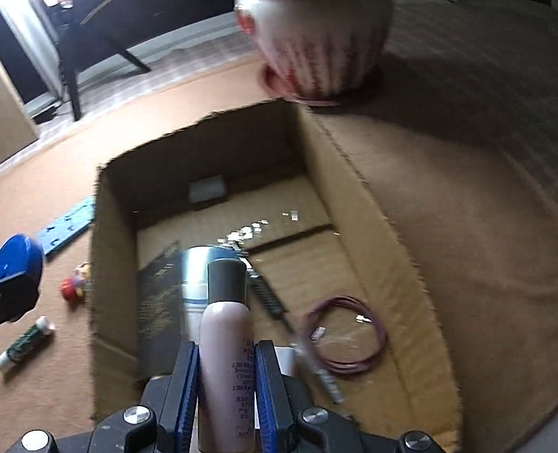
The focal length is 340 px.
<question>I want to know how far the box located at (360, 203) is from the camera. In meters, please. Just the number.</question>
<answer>0.200</answer>
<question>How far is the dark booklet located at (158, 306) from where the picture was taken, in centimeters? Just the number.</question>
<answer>20.4</answer>
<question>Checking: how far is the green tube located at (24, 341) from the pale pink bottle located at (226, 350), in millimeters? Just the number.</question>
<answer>226</answer>
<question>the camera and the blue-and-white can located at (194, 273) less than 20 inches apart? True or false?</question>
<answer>true</answer>
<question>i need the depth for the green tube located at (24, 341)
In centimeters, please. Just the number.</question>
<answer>20.9</answer>
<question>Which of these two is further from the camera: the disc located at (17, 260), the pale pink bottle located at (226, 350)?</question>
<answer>disc</answer>
